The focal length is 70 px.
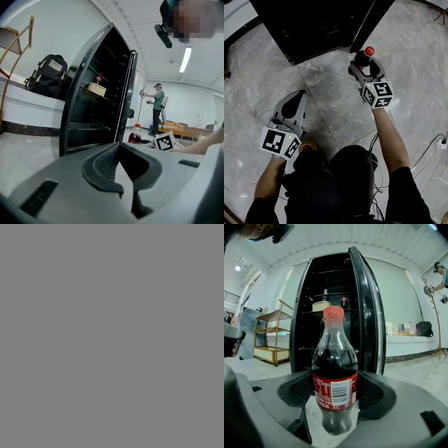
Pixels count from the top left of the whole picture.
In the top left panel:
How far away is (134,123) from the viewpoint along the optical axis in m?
2.716

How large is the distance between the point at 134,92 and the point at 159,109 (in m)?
1.299

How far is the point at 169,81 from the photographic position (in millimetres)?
2548

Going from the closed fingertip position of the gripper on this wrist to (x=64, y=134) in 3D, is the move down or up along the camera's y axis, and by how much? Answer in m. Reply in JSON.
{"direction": "down", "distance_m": 0.041}

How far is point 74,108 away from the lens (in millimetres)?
542

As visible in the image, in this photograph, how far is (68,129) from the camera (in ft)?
0.791

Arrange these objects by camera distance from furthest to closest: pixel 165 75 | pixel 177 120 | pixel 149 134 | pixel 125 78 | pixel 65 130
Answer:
pixel 165 75 > pixel 177 120 > pixel 149 134 > pixel 125 78 > pixel 65 130

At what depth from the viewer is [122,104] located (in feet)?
1.625

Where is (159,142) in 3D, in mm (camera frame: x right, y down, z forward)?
(170, 113, 192)

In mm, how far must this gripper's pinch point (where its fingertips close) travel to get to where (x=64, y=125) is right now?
243

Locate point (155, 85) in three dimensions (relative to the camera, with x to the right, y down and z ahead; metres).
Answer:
(1.500, -0.916, 1.906)

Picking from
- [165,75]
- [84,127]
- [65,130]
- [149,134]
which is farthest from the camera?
[165,75]

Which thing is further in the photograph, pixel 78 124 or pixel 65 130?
pixel 78 124

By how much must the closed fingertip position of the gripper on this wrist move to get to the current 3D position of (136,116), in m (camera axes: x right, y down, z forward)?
(1.068, 0.160, 2.717)

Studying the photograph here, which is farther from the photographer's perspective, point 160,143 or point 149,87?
point 149,87

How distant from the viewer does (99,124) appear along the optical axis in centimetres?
56.9

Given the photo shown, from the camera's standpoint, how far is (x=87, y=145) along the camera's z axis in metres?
0.387

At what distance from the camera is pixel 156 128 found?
1786 millimetres

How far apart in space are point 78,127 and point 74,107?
0.281 metres

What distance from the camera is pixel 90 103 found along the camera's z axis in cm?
65.1

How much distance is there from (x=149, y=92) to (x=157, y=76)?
108.7cm

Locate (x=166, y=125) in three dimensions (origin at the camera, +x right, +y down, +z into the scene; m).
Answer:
(2.255, 0.583, 2.217)

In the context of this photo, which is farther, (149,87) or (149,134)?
(149,87)

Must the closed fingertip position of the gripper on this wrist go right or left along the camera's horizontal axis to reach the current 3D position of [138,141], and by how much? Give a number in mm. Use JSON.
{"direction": "right", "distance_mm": 104}

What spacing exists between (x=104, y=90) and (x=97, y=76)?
1.088ft

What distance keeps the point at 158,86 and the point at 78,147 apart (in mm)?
2525

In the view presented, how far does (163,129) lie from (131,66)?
8.677ft
